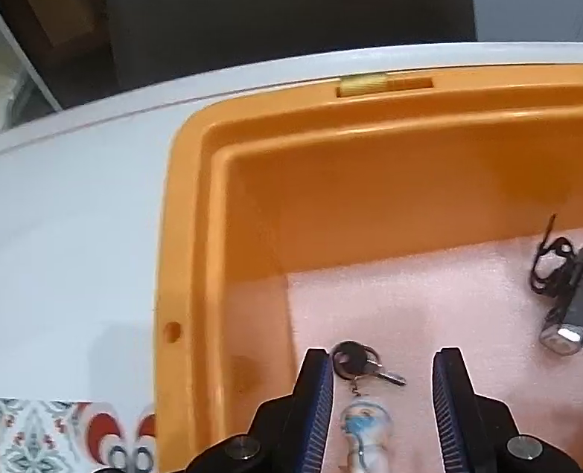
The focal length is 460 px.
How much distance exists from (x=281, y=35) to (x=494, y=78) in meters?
0.33

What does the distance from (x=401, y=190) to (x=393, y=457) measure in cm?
14.5

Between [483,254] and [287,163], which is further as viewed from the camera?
[483,254]

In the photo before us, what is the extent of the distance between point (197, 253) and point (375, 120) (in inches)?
3.46

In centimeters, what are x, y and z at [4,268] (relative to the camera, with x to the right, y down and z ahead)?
(-27.0, 2.7, 36.5)

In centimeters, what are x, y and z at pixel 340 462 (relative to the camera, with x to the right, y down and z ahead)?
(2.3, 12.5, 23.3)

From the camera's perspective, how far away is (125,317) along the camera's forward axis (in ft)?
1.03

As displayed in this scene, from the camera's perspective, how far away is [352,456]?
223 mm

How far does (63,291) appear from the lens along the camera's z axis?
33.7 cm

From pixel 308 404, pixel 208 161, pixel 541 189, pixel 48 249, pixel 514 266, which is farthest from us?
pixel 48 249

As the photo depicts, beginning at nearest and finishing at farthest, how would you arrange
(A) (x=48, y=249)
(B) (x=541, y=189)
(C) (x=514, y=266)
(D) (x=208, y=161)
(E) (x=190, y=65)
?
1. (D) (x=208, y=161)
2. (B) (x=541, y=189)
3. (C) (x=514, y=266)
4. (A) (x=48, y=249)
5. (E) (x=190, y=65)

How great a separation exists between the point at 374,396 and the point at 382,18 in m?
0.37

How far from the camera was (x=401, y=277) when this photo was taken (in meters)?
0.28

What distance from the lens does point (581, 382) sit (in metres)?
0.22

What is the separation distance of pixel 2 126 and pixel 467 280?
1.08 meters

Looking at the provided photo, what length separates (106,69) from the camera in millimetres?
994

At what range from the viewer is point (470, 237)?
0.26 meters

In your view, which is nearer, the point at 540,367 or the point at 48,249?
the point at 540,367

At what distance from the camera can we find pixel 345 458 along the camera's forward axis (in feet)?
0.76

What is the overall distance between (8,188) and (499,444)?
1.601 ft

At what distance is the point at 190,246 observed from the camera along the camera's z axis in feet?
0.52

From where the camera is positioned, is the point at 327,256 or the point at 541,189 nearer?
the point at 541,189

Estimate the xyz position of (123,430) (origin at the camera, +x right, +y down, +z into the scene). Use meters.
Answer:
(-0.118, 0.127, 0.276)
